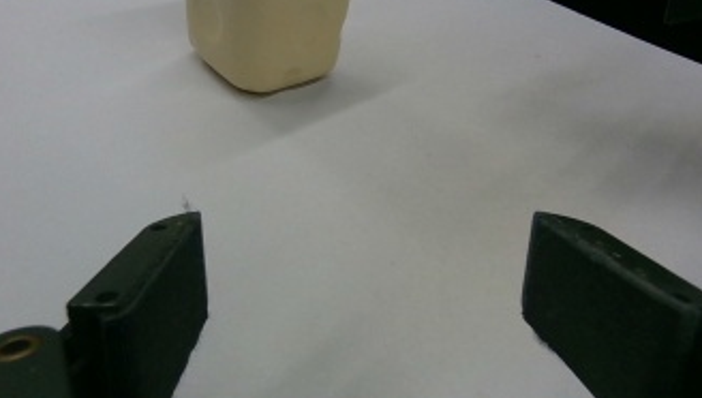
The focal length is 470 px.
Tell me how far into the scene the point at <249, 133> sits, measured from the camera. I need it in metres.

0.27 m.

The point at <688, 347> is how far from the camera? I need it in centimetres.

7 cm.

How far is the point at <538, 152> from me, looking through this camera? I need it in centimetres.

31 cm.

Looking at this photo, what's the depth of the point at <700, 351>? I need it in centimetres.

7 cm.

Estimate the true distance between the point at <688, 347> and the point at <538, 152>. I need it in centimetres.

26 cm.

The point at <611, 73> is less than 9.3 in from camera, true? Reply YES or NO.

NO.

